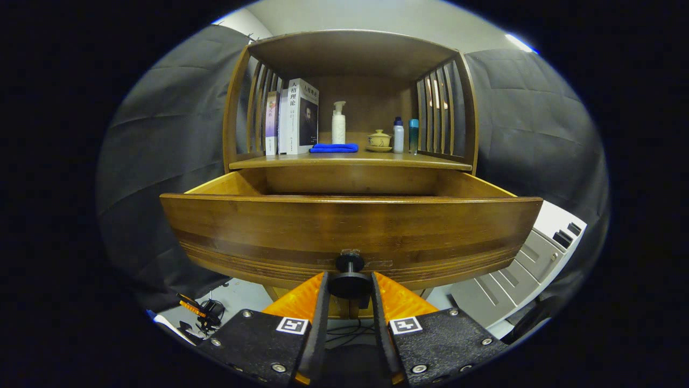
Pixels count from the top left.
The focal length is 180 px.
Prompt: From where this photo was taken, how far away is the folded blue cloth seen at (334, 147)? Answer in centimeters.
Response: The folded blue cloth seen at (334, 147) sits about 48.0 cm away.

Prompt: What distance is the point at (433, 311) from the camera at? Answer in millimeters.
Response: Around 70 mm.

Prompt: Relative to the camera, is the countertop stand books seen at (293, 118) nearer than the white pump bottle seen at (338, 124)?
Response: yep

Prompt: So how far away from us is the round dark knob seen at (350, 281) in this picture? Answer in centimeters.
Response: 11.9 cm.

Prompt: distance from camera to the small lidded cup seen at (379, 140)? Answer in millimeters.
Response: Estimated at 500 mm.

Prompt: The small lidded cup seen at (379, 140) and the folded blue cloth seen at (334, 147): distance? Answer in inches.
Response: I get 5.6 in.

